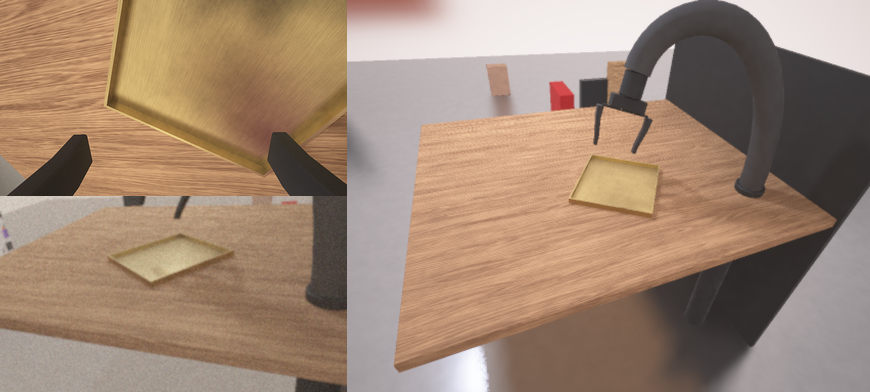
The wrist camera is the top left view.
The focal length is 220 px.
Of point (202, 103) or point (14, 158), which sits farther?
point (14, 158)

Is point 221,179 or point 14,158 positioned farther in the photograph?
point 14,158

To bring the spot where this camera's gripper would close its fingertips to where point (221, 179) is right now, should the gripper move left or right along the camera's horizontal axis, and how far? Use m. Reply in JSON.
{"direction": "right", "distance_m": 0.073}

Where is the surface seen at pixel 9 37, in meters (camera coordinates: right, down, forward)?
(-0.217, -0.080, 0.291)

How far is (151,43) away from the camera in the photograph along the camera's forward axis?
235 mm

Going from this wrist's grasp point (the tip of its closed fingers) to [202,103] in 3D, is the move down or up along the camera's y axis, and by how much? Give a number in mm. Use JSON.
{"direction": "up", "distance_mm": 24}

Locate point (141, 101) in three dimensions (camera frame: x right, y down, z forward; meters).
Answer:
(-0.042, 0.005, 0.291)

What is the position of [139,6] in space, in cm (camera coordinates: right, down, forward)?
(-3.3, -8.9, 21.5)

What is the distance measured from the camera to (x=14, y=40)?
29.2 centimetres

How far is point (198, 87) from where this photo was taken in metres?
0.253

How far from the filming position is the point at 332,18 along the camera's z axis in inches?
6.97

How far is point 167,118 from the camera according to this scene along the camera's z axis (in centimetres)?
29.6

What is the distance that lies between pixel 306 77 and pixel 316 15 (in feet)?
0.191

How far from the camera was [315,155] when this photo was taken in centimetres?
26.9

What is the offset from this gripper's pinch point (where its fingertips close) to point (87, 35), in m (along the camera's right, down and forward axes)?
(-0.103, -0.103, 0.122)

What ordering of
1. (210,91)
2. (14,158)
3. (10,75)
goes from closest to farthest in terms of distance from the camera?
(210,91) < (10,75) < (14,158)

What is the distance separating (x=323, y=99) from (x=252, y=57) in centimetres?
8.4

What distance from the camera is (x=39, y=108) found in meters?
0.370

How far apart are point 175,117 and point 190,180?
0.477 feet

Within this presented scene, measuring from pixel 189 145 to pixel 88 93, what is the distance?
6.43 inches

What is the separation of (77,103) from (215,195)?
0.275m

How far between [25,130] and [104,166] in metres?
0.169

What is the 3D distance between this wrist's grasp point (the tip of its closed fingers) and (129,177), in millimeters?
331

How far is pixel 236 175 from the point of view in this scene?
0.333 m

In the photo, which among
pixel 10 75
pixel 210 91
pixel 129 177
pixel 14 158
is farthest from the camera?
pixel 14 158

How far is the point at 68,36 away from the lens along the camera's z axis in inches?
10.37

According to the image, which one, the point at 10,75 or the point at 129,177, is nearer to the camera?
the point at 10,75
